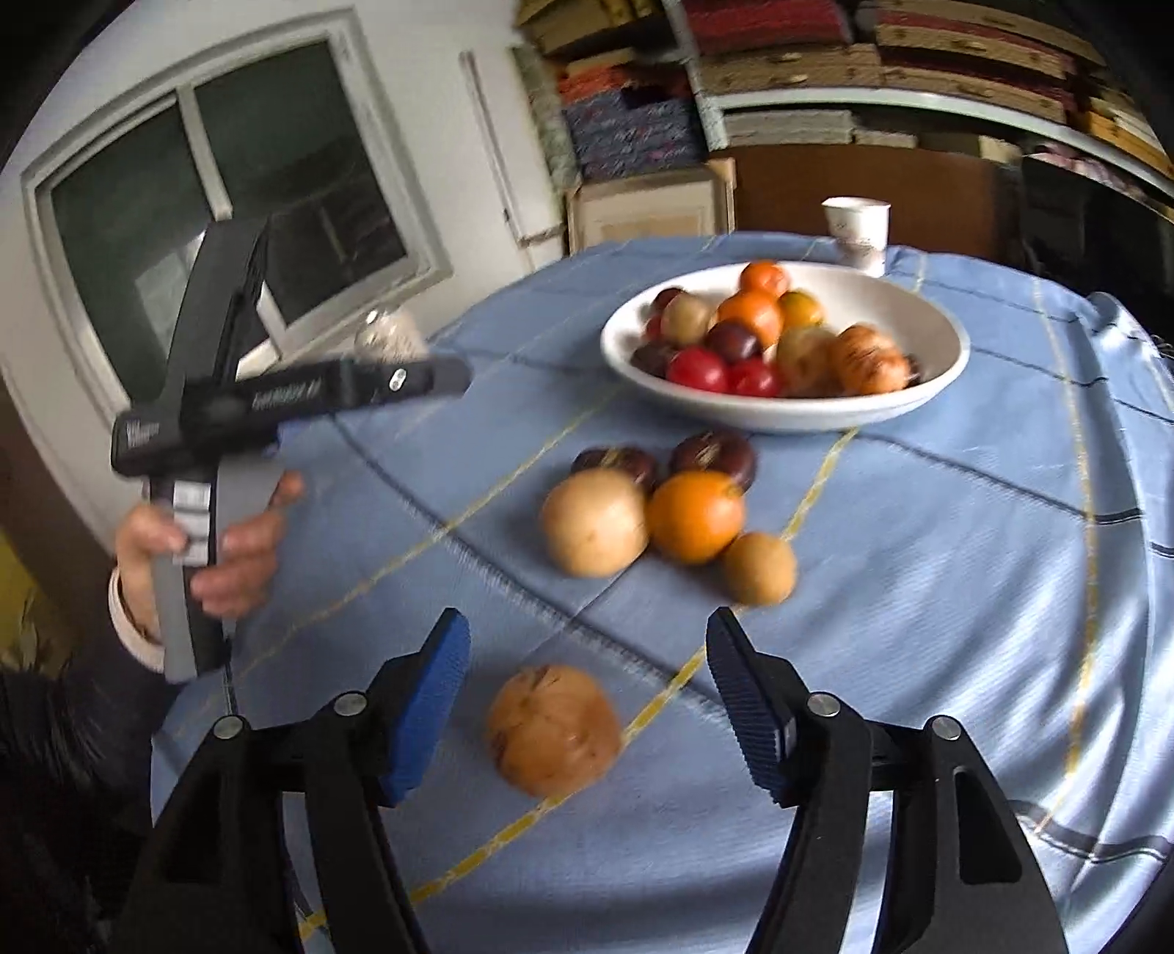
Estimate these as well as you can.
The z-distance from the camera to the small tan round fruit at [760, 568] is 15 cm.
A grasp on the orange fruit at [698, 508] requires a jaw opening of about 4 cm.
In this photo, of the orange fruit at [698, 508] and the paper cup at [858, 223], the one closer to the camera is the orange fruit.
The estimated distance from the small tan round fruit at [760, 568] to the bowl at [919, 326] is 25 cm.
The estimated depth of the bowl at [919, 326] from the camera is 25 cm.
